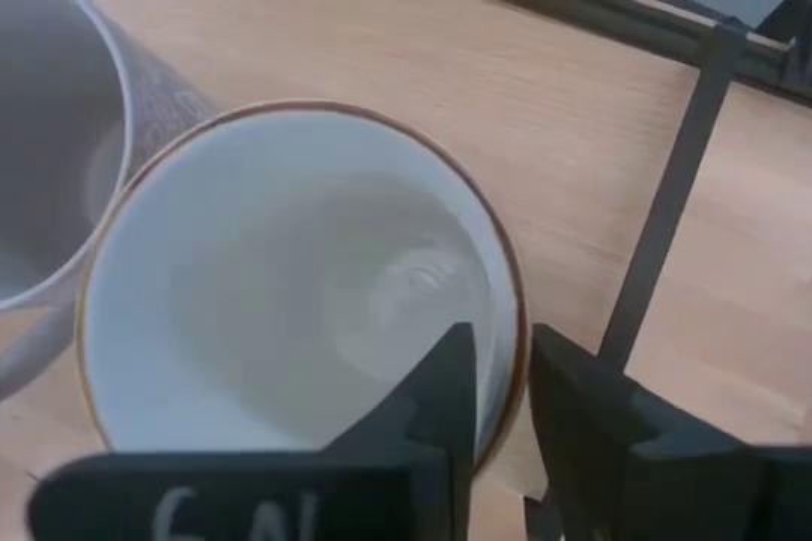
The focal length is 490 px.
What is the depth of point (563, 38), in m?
0.206
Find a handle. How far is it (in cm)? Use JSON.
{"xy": [21, 362], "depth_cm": 17.1}
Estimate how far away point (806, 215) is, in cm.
33.5
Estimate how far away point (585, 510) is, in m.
0.073
